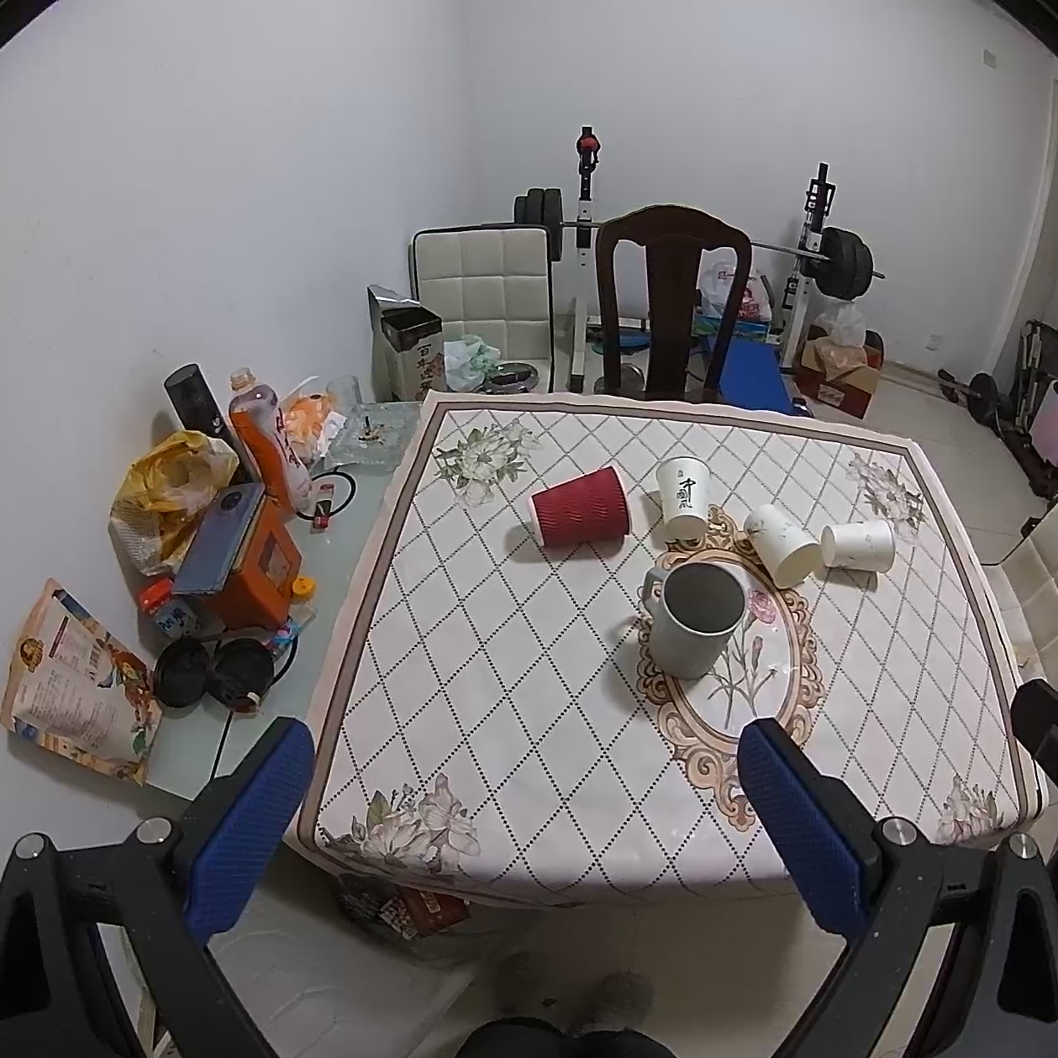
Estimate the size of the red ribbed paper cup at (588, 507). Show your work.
Actual size ≈ 10.8 cm
Opposite edges: (532, 522), (625, 498)
Size in the image = √((625 − 532)² + (522 − 498)²) = 96 px
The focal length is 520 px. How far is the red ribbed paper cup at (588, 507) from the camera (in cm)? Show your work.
Depth = focal length × actual size ÷ size in the image = 520 × 10.8 ÷ 96 = 58.5 cm
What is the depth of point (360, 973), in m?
0.466
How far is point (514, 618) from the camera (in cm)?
56.6
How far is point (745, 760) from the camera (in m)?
0.105
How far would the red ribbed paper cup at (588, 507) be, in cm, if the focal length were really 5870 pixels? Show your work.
Depth = focal length × actual size ÷ size in the image = 5870 × 10.8 ÷ 96 = 660.4 cm
